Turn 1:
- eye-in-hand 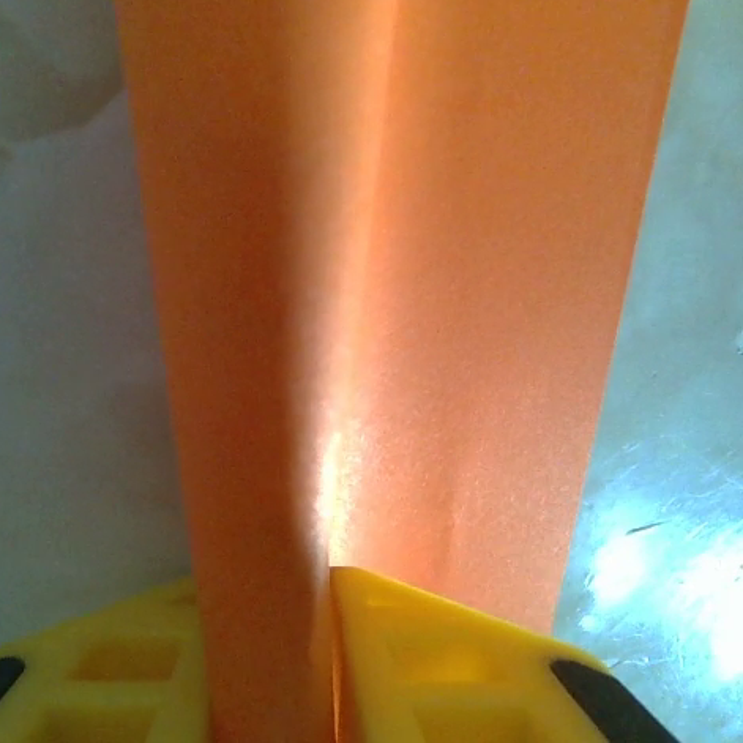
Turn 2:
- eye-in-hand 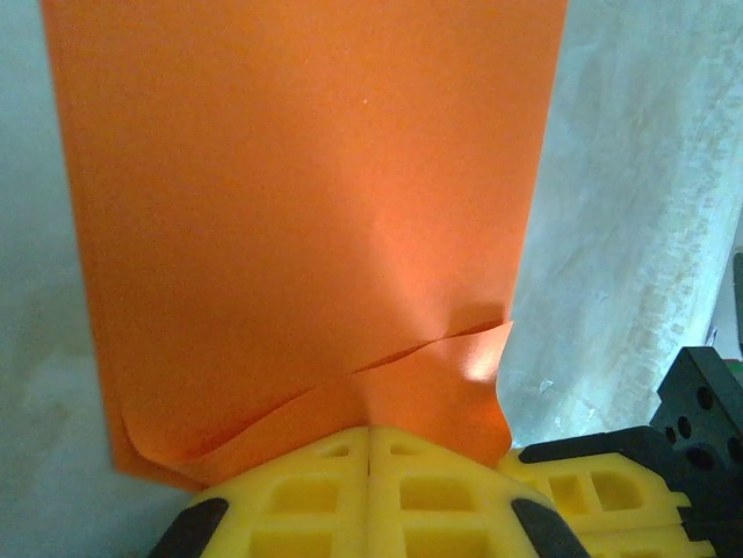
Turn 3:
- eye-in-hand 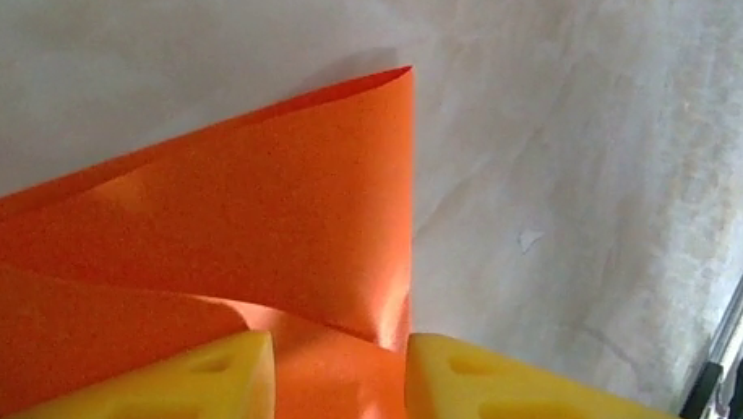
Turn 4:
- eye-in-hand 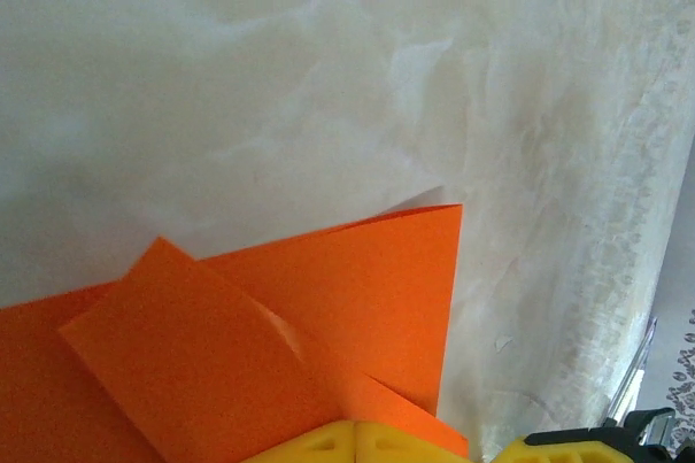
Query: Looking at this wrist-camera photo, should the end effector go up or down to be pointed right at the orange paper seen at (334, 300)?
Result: up
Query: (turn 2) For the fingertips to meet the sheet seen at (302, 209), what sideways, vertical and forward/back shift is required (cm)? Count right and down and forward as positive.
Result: -1, -5, 0
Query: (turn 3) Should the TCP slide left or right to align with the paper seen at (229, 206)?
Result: left
